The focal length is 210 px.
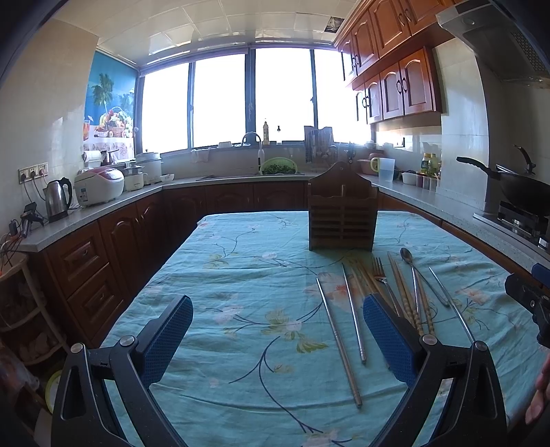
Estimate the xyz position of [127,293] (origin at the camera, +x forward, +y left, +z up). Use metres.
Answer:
(0.973, 0.849, -0.324)

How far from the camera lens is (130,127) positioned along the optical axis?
161.5cm

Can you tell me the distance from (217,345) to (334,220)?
0.327 metres

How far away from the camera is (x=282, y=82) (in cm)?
173.1

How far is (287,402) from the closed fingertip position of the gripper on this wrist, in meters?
0.121

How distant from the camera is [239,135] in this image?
193.0 centimetres

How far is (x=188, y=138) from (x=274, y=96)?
3.114 ft

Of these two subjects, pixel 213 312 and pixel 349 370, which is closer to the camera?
pixel 349 370

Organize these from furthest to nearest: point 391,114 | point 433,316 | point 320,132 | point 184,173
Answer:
point 184,173 → point 320,132 → point 391,114 → point 433,316

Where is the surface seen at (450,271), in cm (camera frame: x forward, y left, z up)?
(33.0, -36.0, -7.3)

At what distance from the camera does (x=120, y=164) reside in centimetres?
139.7

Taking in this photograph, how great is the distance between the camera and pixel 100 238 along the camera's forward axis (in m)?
0.755

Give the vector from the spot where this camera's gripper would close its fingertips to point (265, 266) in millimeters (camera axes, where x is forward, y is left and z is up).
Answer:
(266, 20, -21)

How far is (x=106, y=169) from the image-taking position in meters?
0.915

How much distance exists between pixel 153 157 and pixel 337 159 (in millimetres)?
1609

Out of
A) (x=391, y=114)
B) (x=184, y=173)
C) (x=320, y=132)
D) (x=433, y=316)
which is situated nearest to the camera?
(x=433, y=316)

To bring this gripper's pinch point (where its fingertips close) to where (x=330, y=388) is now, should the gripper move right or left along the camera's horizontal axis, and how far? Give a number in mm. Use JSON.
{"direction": "right", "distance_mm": 53}

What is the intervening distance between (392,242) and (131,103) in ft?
8.185

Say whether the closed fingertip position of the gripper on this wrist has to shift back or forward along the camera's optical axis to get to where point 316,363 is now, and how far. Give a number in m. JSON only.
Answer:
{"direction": "forward", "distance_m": 0.066}

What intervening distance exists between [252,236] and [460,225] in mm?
629

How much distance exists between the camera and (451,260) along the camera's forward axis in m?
0.367

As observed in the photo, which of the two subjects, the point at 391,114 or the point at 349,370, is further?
the point at 391,114

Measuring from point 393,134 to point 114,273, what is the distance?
7.945ft

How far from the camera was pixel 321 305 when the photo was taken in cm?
28.7

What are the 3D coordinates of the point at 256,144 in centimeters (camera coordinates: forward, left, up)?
(185.9, 18.3, 85.3)

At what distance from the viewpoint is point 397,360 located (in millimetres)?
66

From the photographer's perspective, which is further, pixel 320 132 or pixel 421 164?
pixel 320 132
